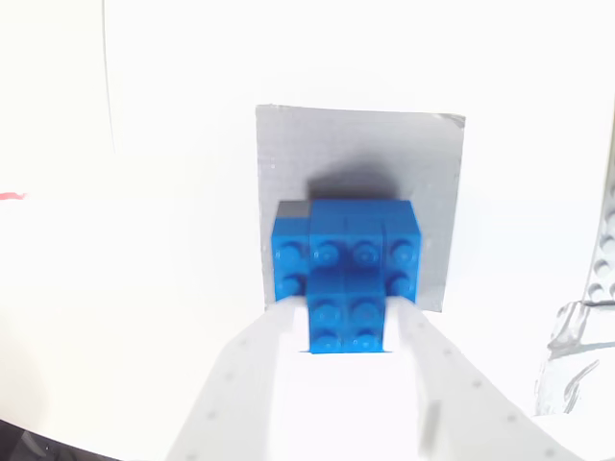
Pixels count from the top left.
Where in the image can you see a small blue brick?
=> (x=341, y=321)
